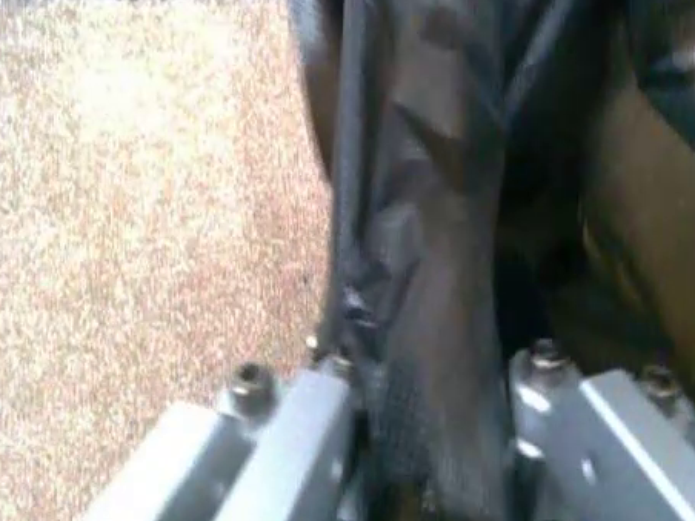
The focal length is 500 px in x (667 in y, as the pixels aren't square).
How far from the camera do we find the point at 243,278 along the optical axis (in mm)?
358

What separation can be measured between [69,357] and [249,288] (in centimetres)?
11.4

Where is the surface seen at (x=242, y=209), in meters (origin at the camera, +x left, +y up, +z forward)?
(0.076, 0.028, 0.372)

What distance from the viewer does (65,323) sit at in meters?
0.32

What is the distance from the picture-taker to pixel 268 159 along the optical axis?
1.274 feet

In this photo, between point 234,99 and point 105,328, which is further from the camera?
point 234,99

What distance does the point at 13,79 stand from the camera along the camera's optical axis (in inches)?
14.17

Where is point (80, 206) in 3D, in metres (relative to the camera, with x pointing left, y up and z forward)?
(0.180, 0.028, 0.346)

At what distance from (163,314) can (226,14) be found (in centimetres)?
19.7

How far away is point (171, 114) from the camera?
0.38 meters

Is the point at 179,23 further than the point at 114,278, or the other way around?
the point at 179,23

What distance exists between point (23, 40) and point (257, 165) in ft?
0.59

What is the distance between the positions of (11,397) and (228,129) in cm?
19.1

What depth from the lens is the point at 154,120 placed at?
37.6cm

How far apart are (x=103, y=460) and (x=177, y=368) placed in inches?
2.22

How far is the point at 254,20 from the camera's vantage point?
0.42m

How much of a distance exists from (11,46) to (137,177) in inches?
4.59

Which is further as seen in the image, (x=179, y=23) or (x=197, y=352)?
(x=179, y=23)

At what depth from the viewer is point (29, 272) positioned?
327 millimetres

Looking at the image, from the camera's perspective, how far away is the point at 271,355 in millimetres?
345

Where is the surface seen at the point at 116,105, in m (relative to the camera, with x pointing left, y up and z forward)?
(0.169, 0.086, 0.372)
